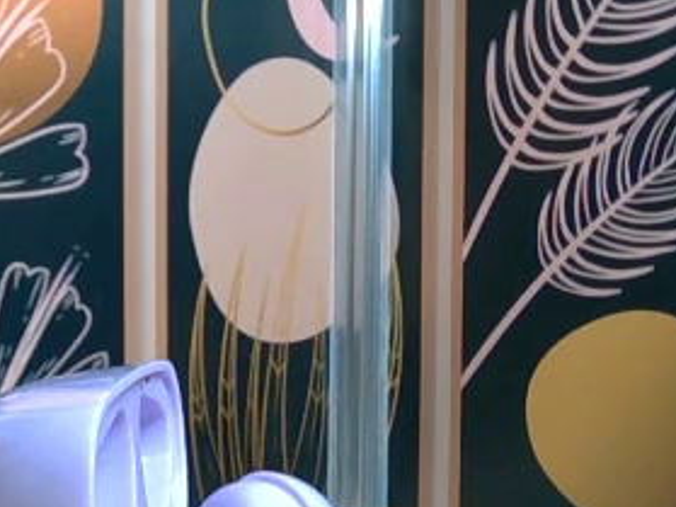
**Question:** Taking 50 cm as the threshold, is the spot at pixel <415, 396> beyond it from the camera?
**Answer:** Yes.

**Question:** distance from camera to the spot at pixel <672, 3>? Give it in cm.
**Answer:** 76.1

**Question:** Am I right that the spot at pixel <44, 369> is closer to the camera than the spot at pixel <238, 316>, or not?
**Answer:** Yes.

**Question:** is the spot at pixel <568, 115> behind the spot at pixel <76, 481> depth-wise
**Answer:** Yes.

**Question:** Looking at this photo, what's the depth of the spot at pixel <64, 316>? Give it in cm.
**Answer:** 66.3

